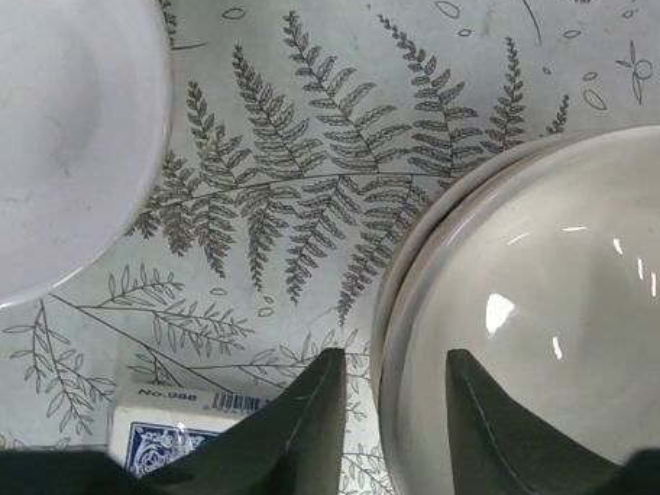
Which way, and how far, should the hand shift sideways to be centered on the white bowl located at (659, 225)?
1) 6.8 centimeters left 2) 6.8 centimeters right
Answer: 2
Along the direction of approach, how far does the white bowl located at (659, 225) lie ahead of the tips?
1) 1.8 centimeters 2) 3.4 centimeters
Answer: 2
